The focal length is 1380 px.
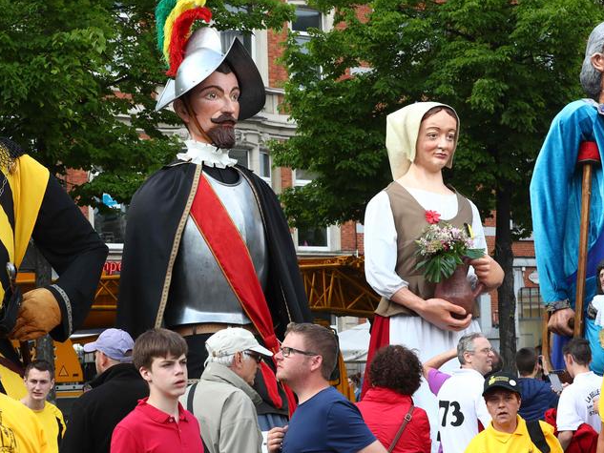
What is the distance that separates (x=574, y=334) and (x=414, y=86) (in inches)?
552

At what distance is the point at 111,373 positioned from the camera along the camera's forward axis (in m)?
6.79

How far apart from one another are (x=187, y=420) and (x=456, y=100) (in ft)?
53.1

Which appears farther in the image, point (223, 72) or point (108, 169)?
point (108, 169)

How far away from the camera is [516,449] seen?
7.78 metres

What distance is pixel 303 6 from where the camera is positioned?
108 feet

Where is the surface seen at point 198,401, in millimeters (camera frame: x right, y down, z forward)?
(-451, 765, 6043)

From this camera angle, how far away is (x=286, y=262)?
728 centimetres

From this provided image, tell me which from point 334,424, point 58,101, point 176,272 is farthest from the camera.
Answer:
point 58,101

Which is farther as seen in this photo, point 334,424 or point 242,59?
point 242,59

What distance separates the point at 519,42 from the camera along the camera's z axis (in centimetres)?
2079

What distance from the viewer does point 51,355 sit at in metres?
17.4

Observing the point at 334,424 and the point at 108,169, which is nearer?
the point at 334,424

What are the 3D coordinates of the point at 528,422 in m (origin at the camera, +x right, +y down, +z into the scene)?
(1.33, 1.16, 8.17)

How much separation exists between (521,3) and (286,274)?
14.6 m

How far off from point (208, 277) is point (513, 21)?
15.4 meters

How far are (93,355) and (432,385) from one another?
14819 mm

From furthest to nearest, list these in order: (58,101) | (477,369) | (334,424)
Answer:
(58,101) → (477,369) → (334,424)

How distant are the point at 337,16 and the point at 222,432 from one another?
56.2 ft

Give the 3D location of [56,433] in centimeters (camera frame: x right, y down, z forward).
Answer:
(-151, 127, 846)

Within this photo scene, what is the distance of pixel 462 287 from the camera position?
8097 mm

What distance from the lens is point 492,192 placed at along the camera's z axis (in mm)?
22589

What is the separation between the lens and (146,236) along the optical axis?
706 cm
